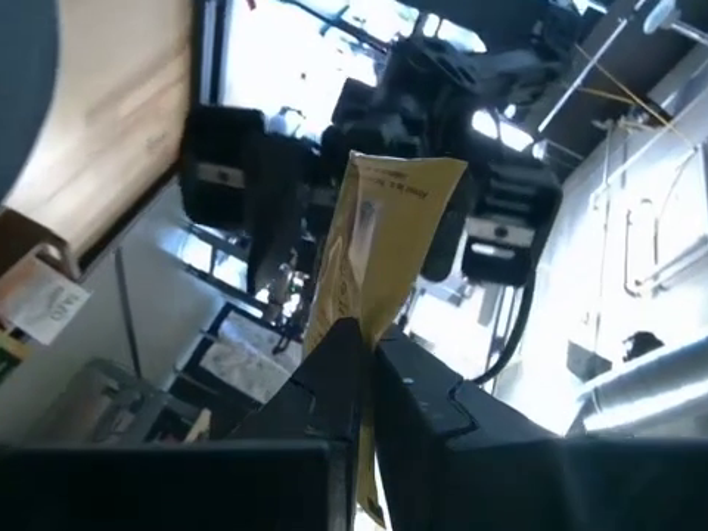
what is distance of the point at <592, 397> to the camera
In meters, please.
About 2.51 m.
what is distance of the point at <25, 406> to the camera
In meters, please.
About 2.41 m.
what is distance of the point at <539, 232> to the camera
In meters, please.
About 0.24 m.
